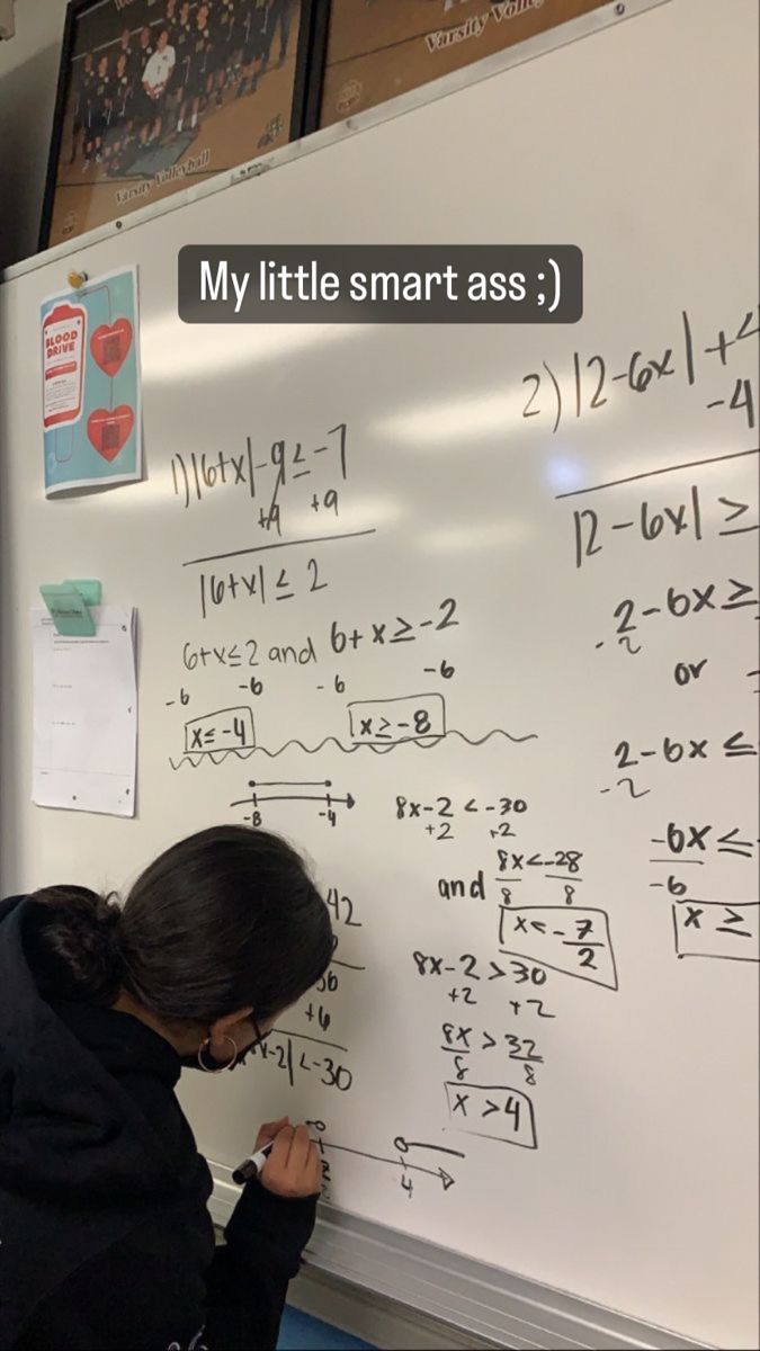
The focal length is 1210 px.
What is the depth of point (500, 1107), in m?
1.25
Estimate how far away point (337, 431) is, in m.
1.35
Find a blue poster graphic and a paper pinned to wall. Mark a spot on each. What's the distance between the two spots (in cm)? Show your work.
Blue poster graphic: at (92, 384), depth ≈ 155.9 cm
Paper pinned to wall: at (86, 714), depth ≈ 158.5 cm
Offset across the image ≈ 42.7 cm
Depth offset = 158.5 - 155.9 = 2.6 cm
Distance = sqrt(offset across the image^2 + depth offset^2) = sqrt(42.7^2 + 2.6^2) = 42.8 cm
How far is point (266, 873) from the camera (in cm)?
125.5
